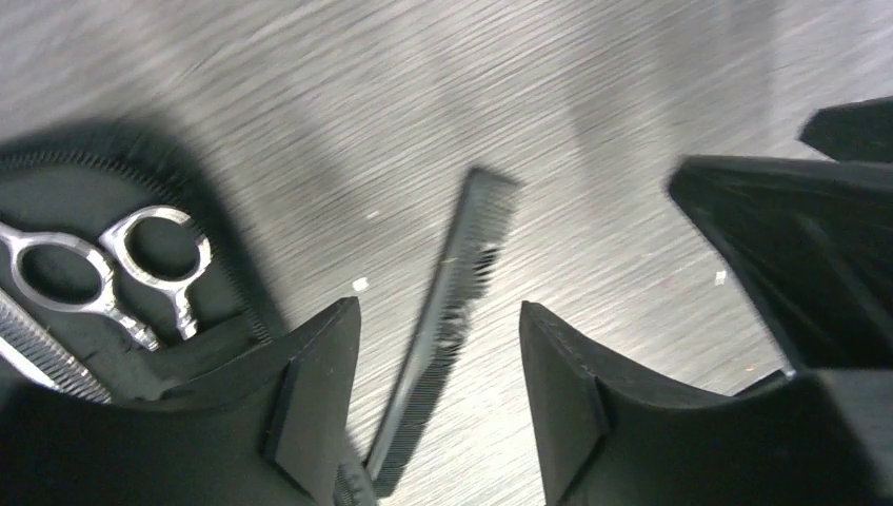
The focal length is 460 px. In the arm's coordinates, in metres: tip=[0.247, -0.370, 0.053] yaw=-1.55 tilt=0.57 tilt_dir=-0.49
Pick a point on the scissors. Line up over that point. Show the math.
Scissors: pixel (20, 241)
Going straight down, the gripper lands at: (410, 266)
Offset right in the picture ≈ -0.117 m
Offset up in the picture ≈ 0.027 m
Picture right, in the arm's axes = (cos(yaw), sin(yaw)) = (cos(-1.55), sin(-1.55)) = (0.021, -1.000)
Picture up, in the arm's axes = (-sin(yaw), cos(yaw)) = (1.000, 0.021)
Move = offset right · picture right + offset up · picture up = -0.117 · (0.021, -1.000) + 0.027 · (1.000, 0.021) = (0.025, 0.118) m
Goal = tip + move = (0.247, -0.370) + (0.025, 0.118) = (0.272, -0.252) m
Length of the move = √(0.025² + 0.118²) = 0.121 m
Already lined up (within 0.02 m)? 0.121 ≥ 0.02, so no
